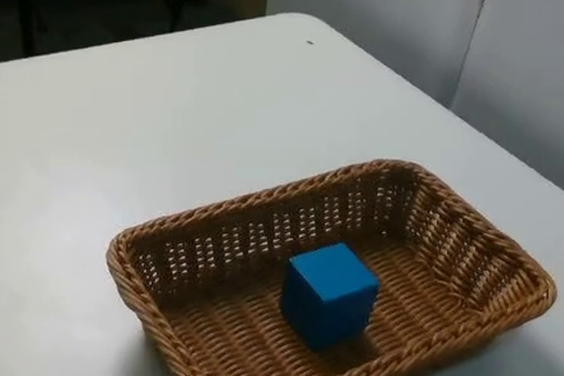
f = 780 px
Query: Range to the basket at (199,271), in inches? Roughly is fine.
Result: 24 in
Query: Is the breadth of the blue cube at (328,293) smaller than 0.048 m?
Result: no
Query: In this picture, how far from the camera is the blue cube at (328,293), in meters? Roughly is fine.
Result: 0.55 m
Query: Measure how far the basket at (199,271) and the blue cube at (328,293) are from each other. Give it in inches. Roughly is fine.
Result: 4 in
